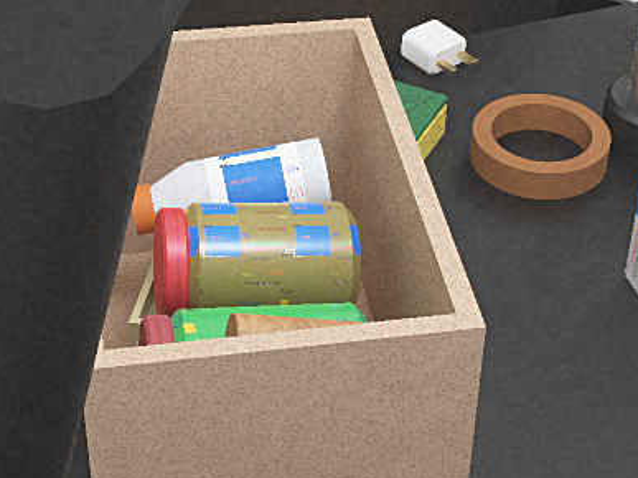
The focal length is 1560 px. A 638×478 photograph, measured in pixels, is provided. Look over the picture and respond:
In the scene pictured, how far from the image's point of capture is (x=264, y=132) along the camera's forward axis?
103.0 cm

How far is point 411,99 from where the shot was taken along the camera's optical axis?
1171 millimetres

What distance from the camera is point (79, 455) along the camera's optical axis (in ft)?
3.055

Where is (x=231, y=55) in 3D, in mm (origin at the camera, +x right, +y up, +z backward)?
(-55, 117, -988)

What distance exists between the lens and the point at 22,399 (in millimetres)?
406

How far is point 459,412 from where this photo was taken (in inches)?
31.82

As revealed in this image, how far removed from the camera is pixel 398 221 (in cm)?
90.8

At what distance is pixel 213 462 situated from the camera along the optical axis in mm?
800

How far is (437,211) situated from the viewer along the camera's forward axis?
84.4 cm

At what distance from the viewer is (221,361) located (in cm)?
75.6

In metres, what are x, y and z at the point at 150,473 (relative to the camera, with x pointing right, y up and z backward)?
(-0.086, -0.120, -0.797)

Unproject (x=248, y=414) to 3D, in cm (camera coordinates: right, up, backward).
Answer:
(-3.6, -8.8, -78.2)
